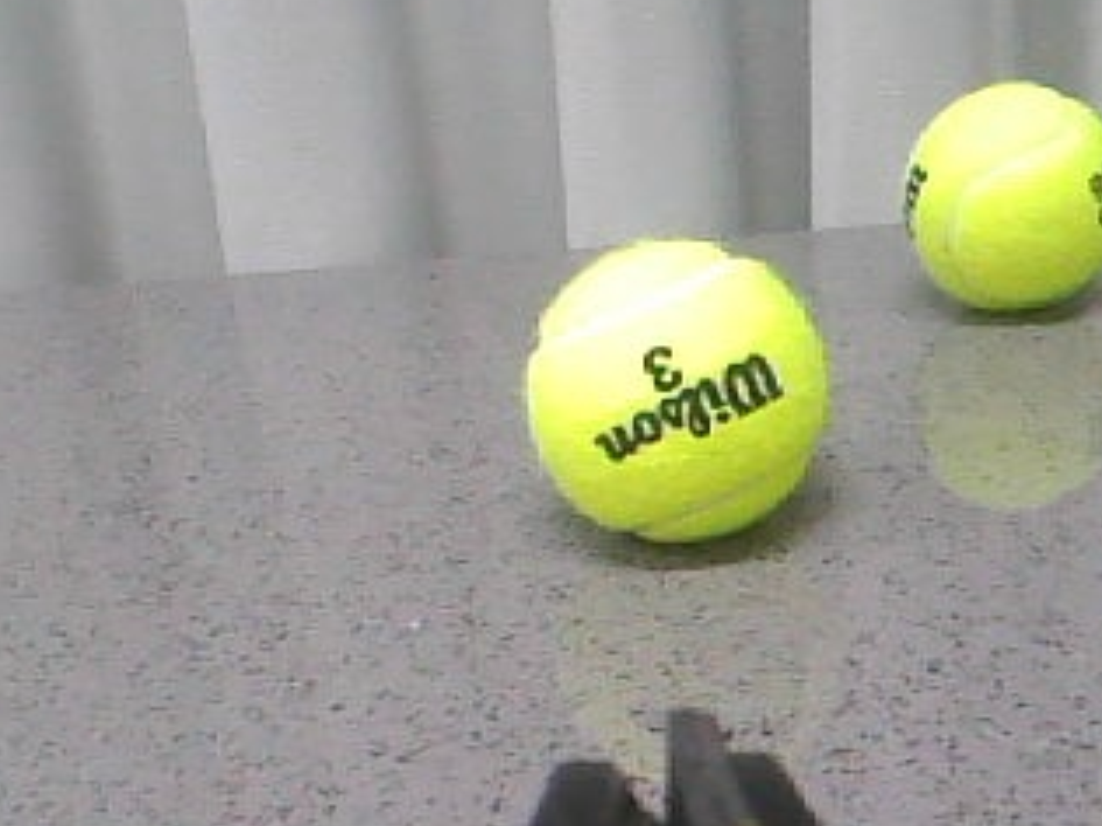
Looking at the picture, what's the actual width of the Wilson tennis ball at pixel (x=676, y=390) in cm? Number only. 6.8
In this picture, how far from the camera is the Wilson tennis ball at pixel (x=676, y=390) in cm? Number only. 37.2
